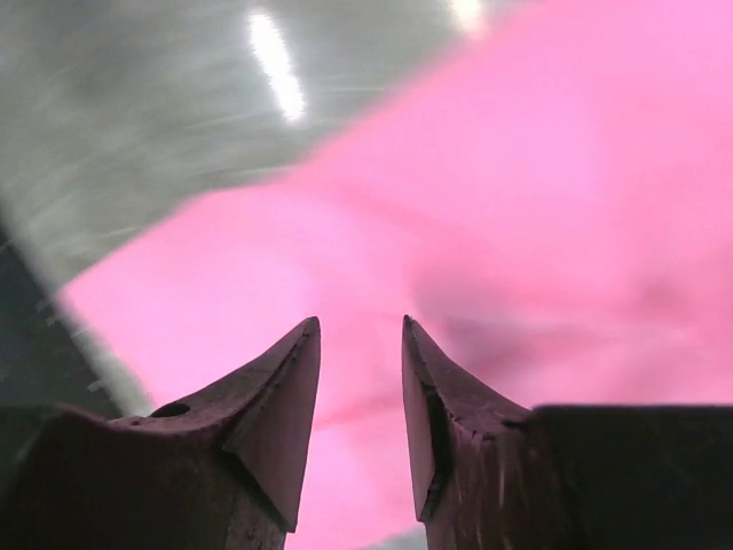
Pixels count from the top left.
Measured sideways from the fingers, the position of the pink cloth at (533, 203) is 8 cm right.
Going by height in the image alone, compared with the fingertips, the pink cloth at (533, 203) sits higher.
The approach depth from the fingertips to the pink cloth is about 9 cm.
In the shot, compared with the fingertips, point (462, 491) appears lower.
